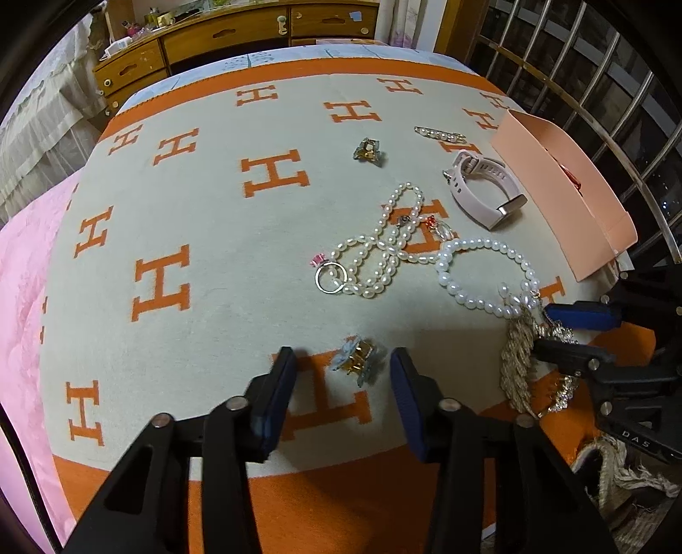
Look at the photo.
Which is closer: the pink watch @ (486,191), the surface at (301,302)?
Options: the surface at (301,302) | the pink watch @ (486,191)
the surface at (301,302)
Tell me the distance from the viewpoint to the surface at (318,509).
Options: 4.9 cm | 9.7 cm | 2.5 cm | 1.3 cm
9.7 cm
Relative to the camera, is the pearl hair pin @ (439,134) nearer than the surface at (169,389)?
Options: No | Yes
No
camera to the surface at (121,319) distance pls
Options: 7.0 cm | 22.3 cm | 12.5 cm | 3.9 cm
12.5 cm
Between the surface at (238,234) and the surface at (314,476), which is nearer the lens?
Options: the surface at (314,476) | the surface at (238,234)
the surface at (314,476)
